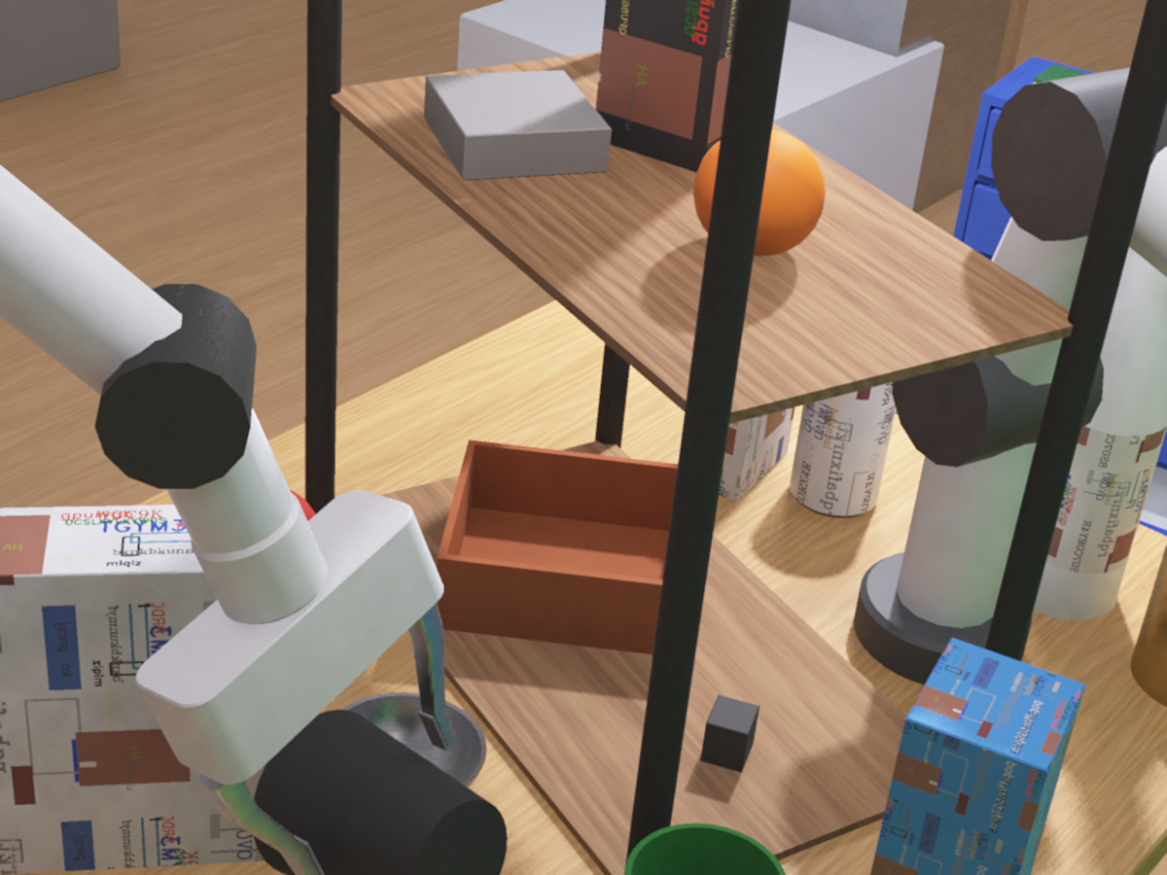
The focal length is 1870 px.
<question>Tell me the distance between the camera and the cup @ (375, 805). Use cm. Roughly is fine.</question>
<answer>86</answer>
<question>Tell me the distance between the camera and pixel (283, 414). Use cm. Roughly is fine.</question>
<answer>256</answer>
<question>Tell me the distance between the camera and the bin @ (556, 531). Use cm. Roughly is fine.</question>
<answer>131</answer>
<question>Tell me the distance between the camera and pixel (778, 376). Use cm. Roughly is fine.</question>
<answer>89</answer>
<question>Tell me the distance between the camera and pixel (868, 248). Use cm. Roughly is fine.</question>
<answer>102</answer>
